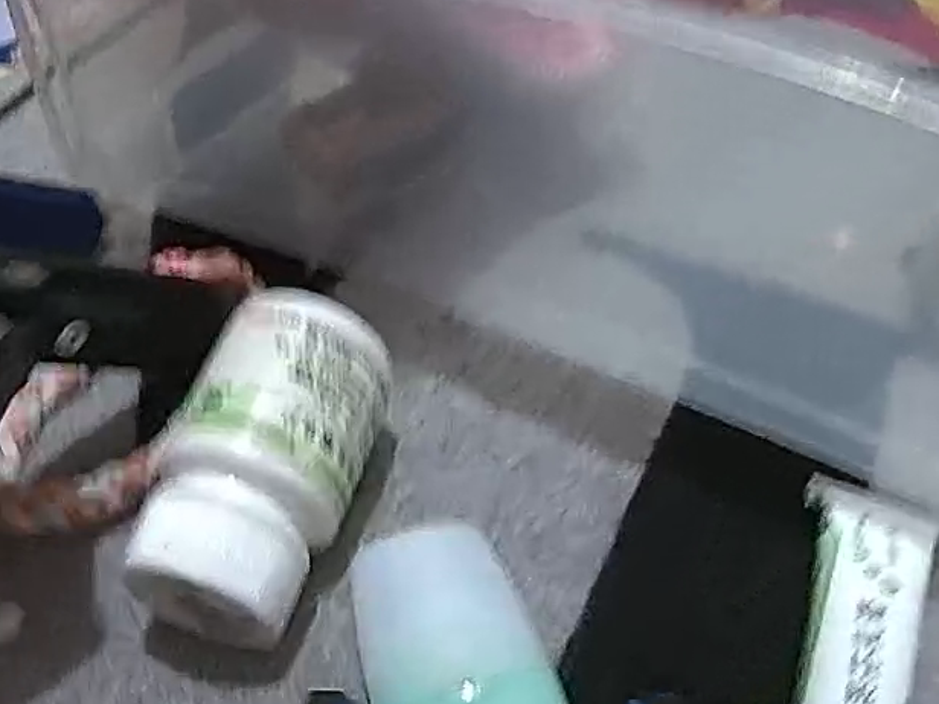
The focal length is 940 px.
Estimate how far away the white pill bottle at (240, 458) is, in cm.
13.8
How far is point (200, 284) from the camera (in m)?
0.16
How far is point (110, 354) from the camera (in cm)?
14.3
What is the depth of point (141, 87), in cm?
17.4
